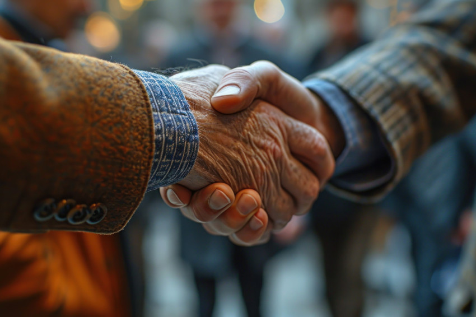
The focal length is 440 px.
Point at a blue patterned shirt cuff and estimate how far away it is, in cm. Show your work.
Location: (169, 131)
Edge pixels: (162, 75), (176, 182)
Span in the image = sqrt((176 - 162)^2 + (182 - 75)^2) = 108 px
Real span ≈ 8.0 cm
Distance = focal length * real span / span in the image = 440 * 8.0 / 108 = 32.6 cm
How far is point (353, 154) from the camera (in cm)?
47.1
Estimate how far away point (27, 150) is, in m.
0.254
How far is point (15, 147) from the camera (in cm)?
25.0
